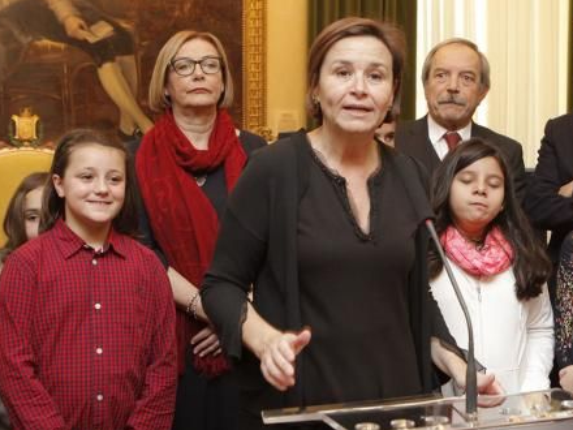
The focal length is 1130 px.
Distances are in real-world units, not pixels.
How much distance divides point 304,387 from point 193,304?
1.07 meters

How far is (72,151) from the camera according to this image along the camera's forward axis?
289 centimetres

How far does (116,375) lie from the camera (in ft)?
9.14

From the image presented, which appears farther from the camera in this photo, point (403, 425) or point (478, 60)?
point (478, 60)

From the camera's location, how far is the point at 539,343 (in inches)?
115

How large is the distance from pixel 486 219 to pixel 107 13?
4185 mm

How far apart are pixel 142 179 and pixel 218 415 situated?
26.5 inches

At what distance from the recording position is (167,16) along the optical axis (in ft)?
22.0

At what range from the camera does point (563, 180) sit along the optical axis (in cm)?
363

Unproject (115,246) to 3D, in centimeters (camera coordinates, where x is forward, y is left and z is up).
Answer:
(288, 42, -8)

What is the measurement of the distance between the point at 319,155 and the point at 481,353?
929 mm

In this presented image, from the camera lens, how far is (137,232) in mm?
3031

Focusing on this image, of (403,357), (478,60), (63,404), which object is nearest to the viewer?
(403,357)

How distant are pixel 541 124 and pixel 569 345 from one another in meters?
4.83

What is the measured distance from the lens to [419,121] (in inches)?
145

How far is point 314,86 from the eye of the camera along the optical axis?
2.13m

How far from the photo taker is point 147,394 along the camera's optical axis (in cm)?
282

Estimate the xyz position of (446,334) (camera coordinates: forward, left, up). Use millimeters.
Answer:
(2167, -306, -229)

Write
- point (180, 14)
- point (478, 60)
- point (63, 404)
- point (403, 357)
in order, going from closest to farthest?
point (403, 357), point (63, 404), point (478, 60), point (180, 14)

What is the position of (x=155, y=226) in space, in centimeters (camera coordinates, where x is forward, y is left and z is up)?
(312, 35, -3)

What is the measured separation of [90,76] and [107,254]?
3897 mm

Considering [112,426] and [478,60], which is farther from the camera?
[478,60]

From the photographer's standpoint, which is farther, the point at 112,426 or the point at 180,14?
the point at 180,14
